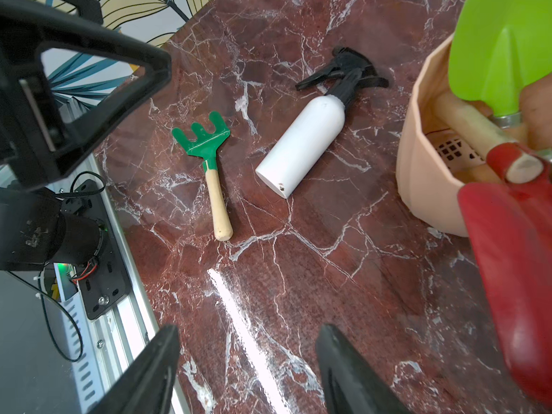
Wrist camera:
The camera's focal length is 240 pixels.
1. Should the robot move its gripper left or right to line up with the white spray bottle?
right
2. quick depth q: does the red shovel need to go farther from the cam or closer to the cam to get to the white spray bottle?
farther
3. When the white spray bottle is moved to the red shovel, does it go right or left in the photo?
right
